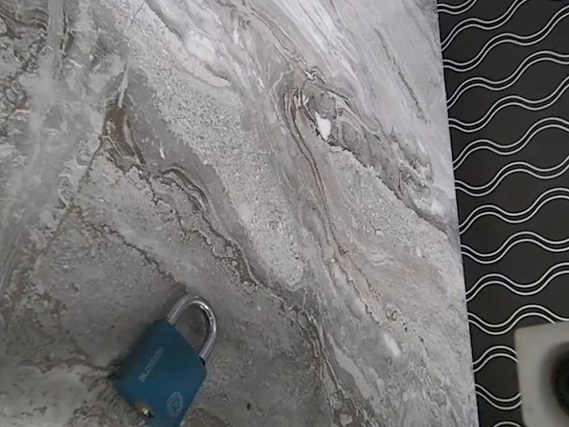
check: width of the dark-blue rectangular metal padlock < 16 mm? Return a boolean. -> false
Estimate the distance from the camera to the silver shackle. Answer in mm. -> about 258 mm
